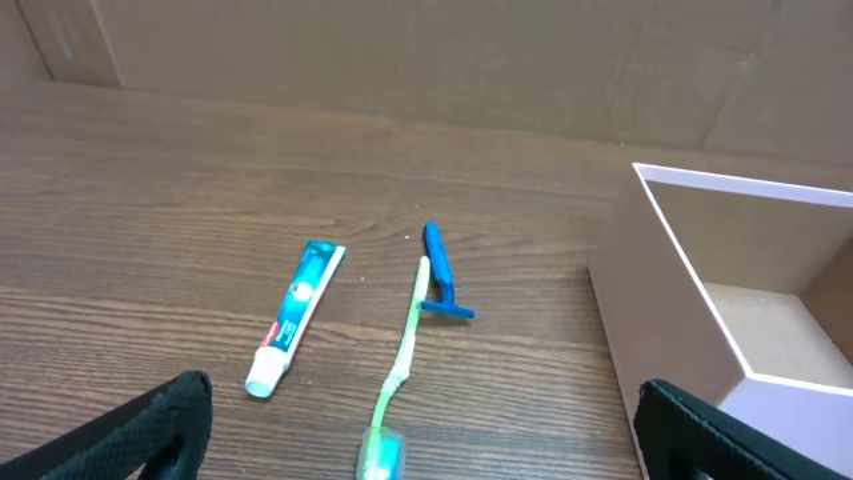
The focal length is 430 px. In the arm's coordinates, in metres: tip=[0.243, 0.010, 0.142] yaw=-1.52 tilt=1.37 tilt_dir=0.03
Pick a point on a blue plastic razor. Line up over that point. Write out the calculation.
Blue plastic razor: pixel (443, 307)
Spot straight below the gripper: below the picture
Gap right in the picture ≈ 0.027 m
Gap up in the picture ≈ 0.166 m
Picture right, in the arm's axes = (cos(yaw), sin(yaw)) = (cos(-1.52), sin(-1.52)) = (0.051, -0.999)
Picture up, in the arm's axes = (-sin(yaw), cos(yaw)) = (0.999, 0.051)
Move = gap right · picture right + gap up · picture up = 0.027 · (0.051, -0.999) + 0.166 · (0.999, 0.051) = (0.167, -0.019) m
Target = tip + move = (0.243, 0.010) + (0.167, -0.019) = (0.410, -0.009) m
Length of the move = √(0.167² + (-0.019)²) = 0.168 m
Lined up before the move (within 0.02 m)? 0.168 ≥ 0.02, so no
